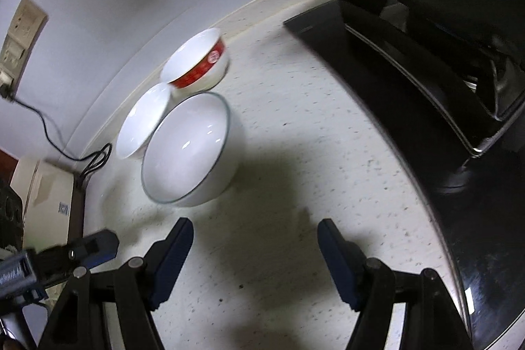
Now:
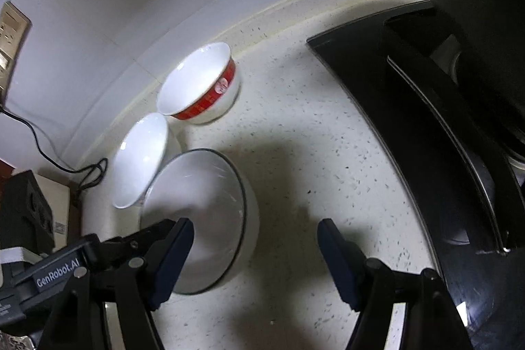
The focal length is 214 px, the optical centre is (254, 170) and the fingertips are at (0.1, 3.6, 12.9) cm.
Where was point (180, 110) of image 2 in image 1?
[179, 76]
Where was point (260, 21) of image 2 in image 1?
[245, 13]
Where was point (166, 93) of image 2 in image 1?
[169, 67]
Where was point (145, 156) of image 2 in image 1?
[150, 115]
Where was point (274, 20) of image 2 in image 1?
[257, 11]
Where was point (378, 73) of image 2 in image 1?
[342, 38]
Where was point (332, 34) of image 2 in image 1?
[304, 16]
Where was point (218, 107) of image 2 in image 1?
[210, 75]
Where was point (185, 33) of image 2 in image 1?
[184, 23]
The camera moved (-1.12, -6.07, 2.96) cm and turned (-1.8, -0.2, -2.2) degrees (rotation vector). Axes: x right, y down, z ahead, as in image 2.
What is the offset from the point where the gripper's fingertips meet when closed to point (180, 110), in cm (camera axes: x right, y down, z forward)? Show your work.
Same point in image 1: (179, 76)
Lens distortion: too large to triangulate
Depth ≈ 17.4 cm
Right of the camera ≈ -6.5 cm
Down from the camera ≈ -5.2 cm
Offset = (right, down, depth) - fingertips = (-6.5, -5.2, 17.4) - (0.1, 3.6, 12.9) = (-6.6, -8.8, 4.5) cm
Between the fingers? no
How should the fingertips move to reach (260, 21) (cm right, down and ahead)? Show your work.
Same point in image 1: (245, 13)
Lens distortion: too large to triangulate
Depth ≈ 22.8 cm
Right of the camera ≈ 0.7 cm
Down from the camera ≈ -19.3 cm
Offset = (right, down, depth) - fingertips = (0.7, -19.3, 22.8) - (0.1, 3.6, 12.9) = (0.6, -22.9, 9.9) cm
Between the fingers? no
